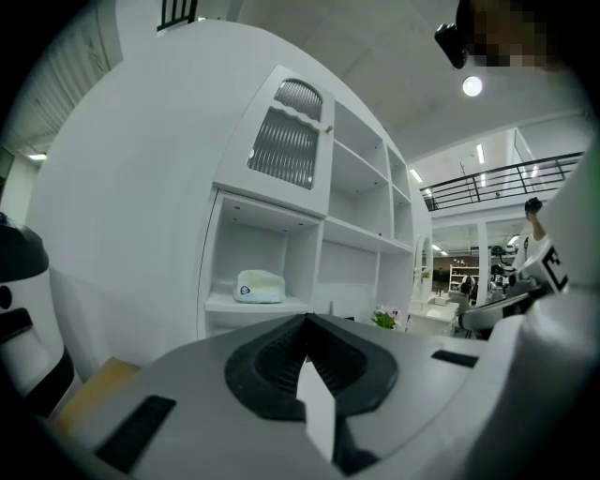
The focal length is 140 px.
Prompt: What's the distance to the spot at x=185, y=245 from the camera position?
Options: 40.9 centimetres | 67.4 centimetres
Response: 40.9 centimetres

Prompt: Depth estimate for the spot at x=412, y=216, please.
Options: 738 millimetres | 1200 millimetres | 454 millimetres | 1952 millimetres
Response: 738 millimetres

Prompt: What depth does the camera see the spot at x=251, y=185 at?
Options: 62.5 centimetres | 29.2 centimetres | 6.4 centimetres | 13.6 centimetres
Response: 29.2 centimetres

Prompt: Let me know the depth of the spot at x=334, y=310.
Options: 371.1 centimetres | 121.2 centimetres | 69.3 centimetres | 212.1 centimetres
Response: 69.3 centimetres

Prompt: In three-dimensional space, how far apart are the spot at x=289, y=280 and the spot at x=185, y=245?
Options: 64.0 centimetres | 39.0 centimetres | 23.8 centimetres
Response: 39.0 centimetres

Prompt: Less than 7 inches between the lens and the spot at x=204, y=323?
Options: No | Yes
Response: No

